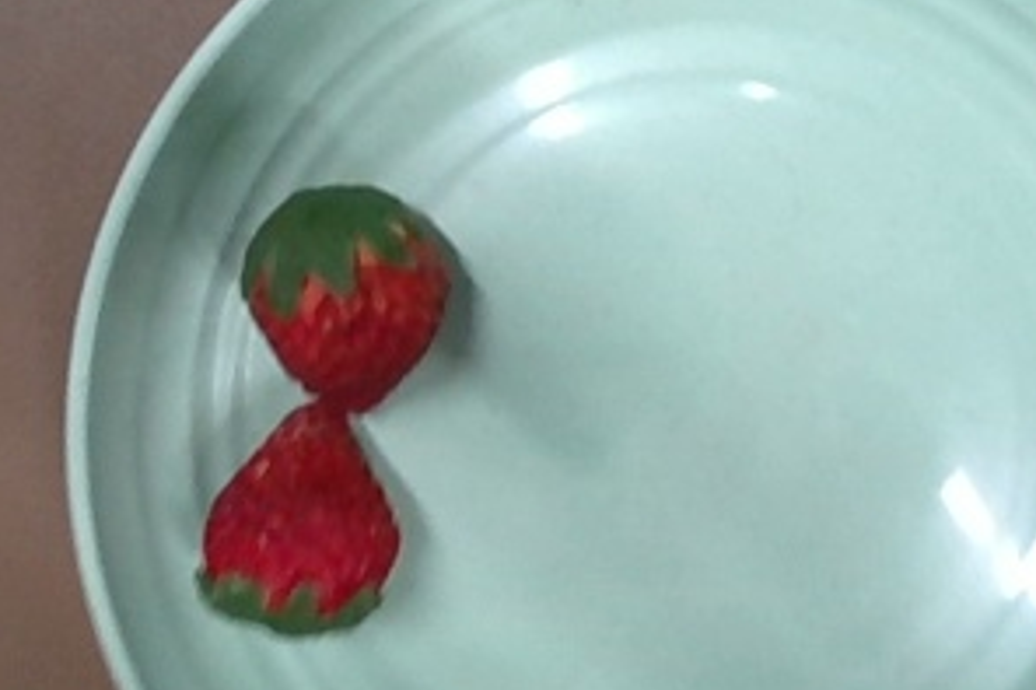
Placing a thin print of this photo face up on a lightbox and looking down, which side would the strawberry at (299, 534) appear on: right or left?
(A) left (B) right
A
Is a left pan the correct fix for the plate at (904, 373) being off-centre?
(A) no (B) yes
A
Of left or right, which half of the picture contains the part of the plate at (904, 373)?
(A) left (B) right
B
